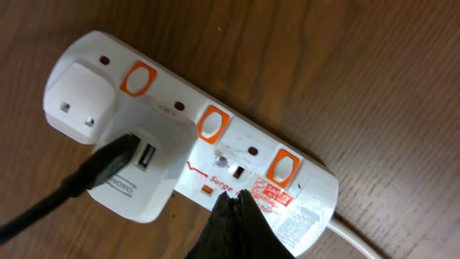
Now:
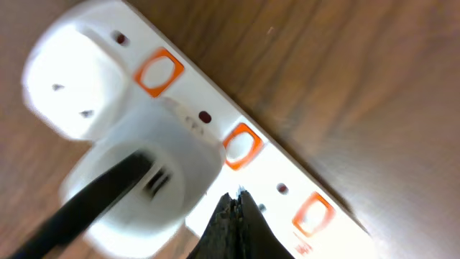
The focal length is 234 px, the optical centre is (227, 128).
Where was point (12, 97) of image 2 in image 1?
[36, 125]
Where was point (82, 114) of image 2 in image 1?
[86, 124]
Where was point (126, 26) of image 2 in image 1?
[108, 50]
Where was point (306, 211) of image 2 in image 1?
[276, 166]
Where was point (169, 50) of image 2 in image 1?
[144, 61]
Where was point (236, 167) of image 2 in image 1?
[211, 141]
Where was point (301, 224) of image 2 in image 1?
[275, 177]
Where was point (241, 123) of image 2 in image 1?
[209, 105]
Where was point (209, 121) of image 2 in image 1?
[183, 108]
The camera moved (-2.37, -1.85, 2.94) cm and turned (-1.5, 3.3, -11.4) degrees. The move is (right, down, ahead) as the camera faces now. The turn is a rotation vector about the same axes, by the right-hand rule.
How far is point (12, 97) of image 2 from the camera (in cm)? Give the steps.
Same point in image 1: (36, 125)
Lens distortion: small
With the camera's turn undone = (36, 125) rotated by (1.5, -3.3, 11.4) degrees = (17, 77)
Parallax in y = 77 - 97 = -20 px
Pixels from centre = 77 - 128 = -51 px
Depth = (focal length * move down - pixels from centre * move ahead) / parallax = (234 * (-1.85) - (-51) * 2.94) / (-20) = (-432.9 - (-149.94)) / (-20) = -282.96 / (-20) = 14.1 cm
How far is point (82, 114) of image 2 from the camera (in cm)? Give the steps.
Same point in image 1: (86, 124)
Lens distortion: small
With the camera's turn undone = (86, 124) rotated by (1.5, -3.3, 11.4) degrees = (71, 87)
Parallax in y = 87 - 114 = -27 px
Pixels from centre = 87 - 128 = -41 px
Depth = (focal length * move down - pixels from centre * move ahead) / parallax = (234 * (-1.85) - (-41) * 2.94) / (-27) = (-432.9 - (-120.54)) / (-27) = -312.36 / (-27) = 11.6 cm
